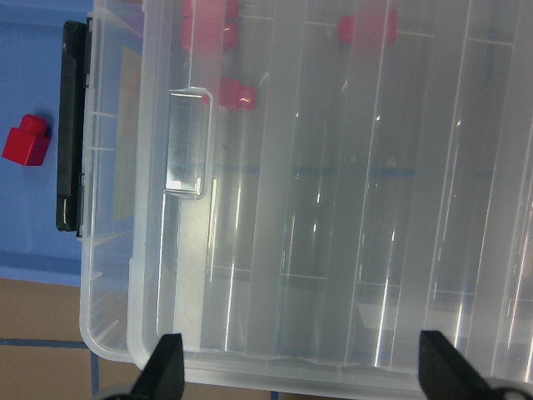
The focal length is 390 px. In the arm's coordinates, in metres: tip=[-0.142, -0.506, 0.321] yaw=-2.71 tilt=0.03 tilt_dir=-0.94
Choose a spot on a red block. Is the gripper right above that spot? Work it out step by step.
Red block: at (27, 143)
Going straight down, the gripper lands at: (282, 226)
Gap right in the picture: about -0.294 m
Gap up in the picture: about 0.109 m
Picture right, in the arm's axes = (cos(yaw), sin(yaw)) = (cos(-2.71), sin(-2.71)) = (-0.908, -0.418)
Picture up, in the arm's axes = (-sin(yaw), cos(yaw)) = (0.418, -0.908)
Move = gap right * picture right + gap up * picture up = -0.294 * (-0.908, -0.418) + 0.109 * (0.418, -0.908) = (0.313, 0.024) m
Goal = tip + move = (-0.142, -0.506) + (0.313, 0.024) = (0.171, -0.482) m
Length of the move = sqrt(0.313^2 + 0.024^2) = 0.314 m
Lined up (within 0.02 m)? 0.314 >= 0.02, so no
